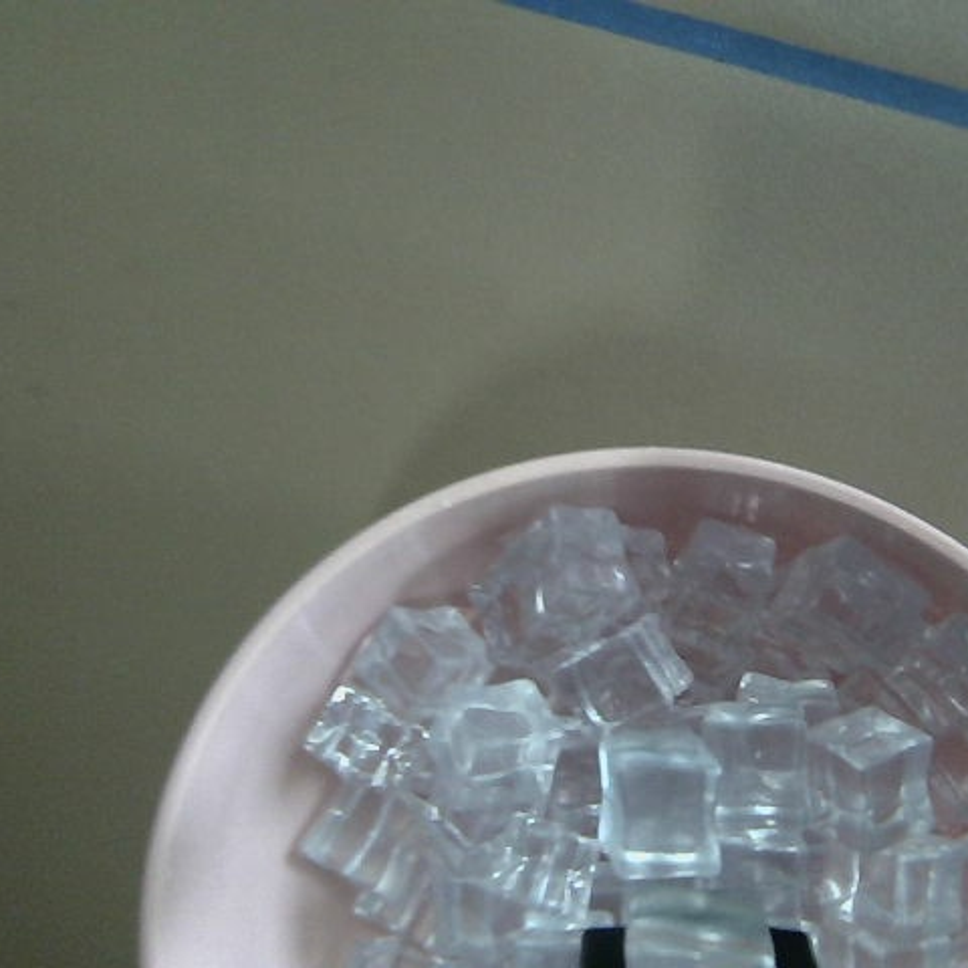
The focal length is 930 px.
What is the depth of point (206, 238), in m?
0.28
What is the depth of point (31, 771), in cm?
29.0
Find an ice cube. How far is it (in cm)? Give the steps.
Location: (422, 654)
Opposite edges: (362, 686), (470, 627)
Apparent size = sqrt((470 - 362)^2 + (686 - 627)^2) = 123 px
Real size: about 2.9 cm
Distance = focal length * real size / apparent size = 930 * 2.9 / 123 = 21.9 cm
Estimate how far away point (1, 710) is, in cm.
29.1
